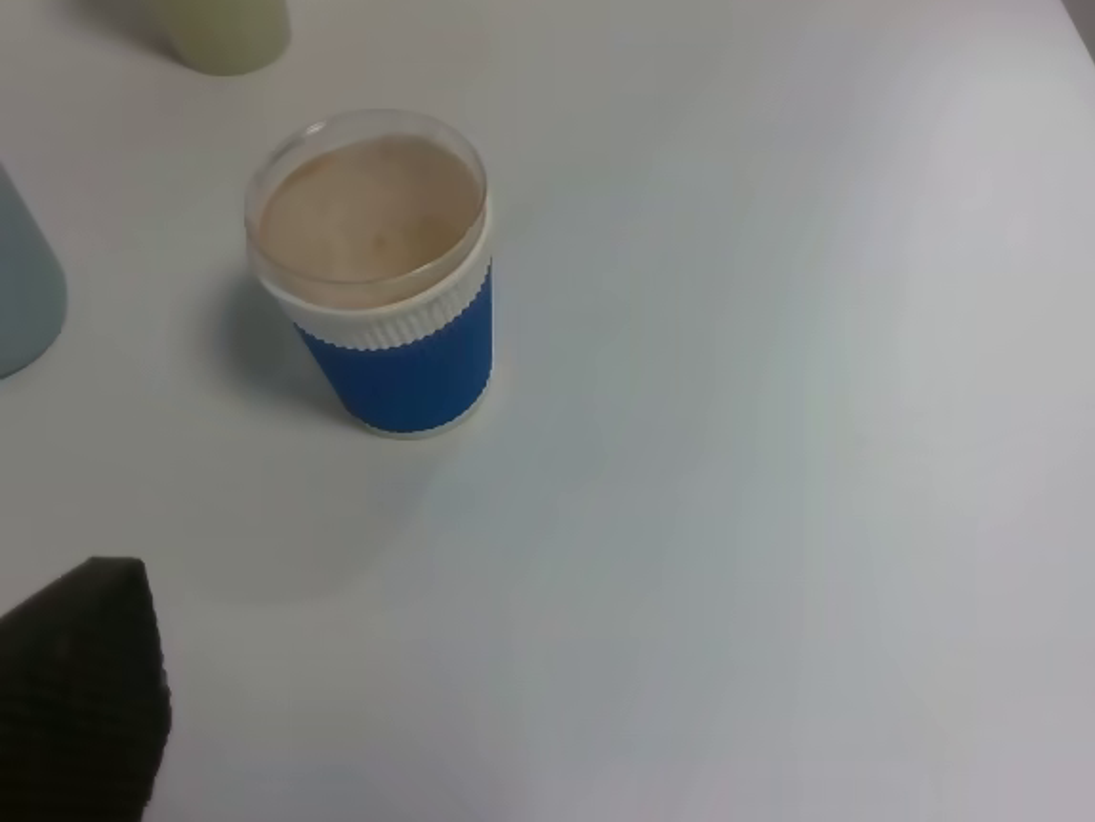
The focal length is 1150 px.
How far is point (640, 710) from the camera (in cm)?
33.9
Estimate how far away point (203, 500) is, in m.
0.386
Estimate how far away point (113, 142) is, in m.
0.496
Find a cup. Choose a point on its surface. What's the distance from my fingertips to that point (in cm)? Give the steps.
Where the fingertips would meet: at (651, 666), depth: about 12.0 cm
Cup: at (401, 344), depth: about 34.5 cm
Forward = object depth - fingertip depth = 34.5 - 12.0 = 22.5 cm
Right of the fingertips: about -6.6 cm
Down from the fingertips: about -3.9 cm
Distance = sqrt(forward^2 + right^2 + down^2) = sqrt(22.5^2 + (-6.6)^2 + (-3.9)^2) = 23.8 cm
